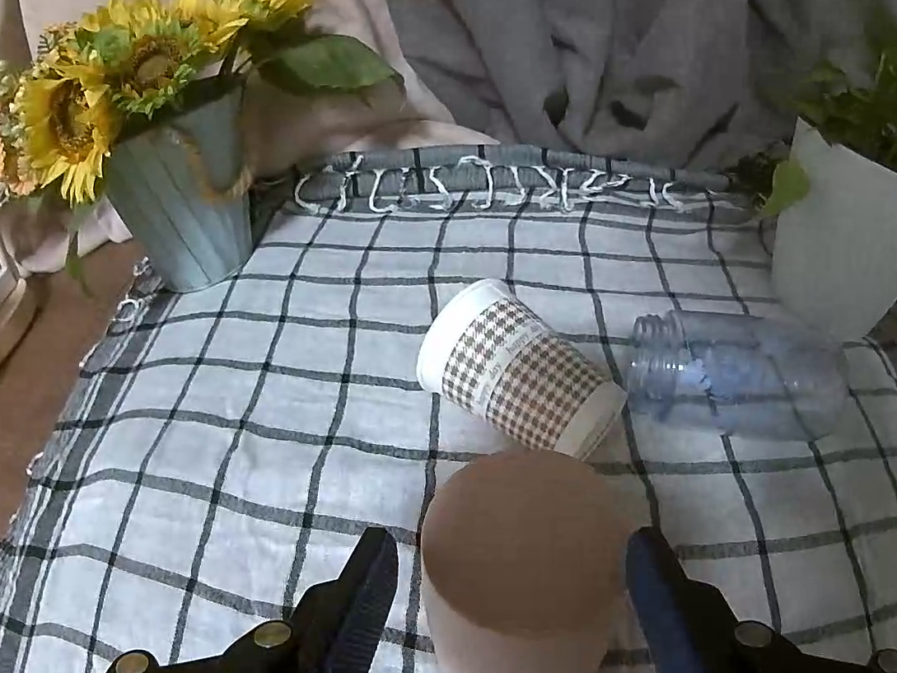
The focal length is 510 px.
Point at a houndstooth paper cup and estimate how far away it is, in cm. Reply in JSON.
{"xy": [487, 353], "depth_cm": 24.3}
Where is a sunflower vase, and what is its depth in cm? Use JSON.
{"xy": [176, 182], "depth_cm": 29.2}
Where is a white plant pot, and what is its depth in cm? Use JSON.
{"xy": [857, 238], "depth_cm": 28.2}
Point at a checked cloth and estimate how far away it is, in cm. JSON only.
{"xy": [240, 424], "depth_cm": 28.0}
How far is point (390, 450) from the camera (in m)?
0.273
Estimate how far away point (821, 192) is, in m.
0.284
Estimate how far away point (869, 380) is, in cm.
31.7
